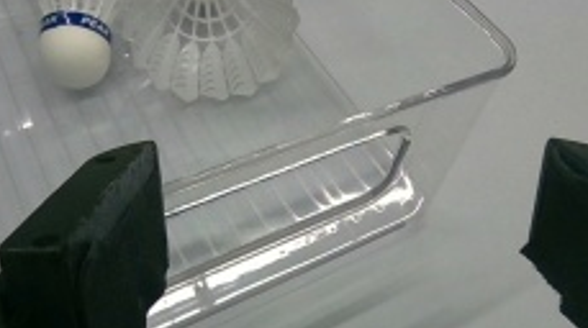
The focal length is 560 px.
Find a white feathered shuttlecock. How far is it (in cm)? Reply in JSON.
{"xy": [209, 11], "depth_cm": 24.5}
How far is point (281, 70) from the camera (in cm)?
24.5
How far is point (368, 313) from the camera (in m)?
0.186
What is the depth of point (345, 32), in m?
0.268
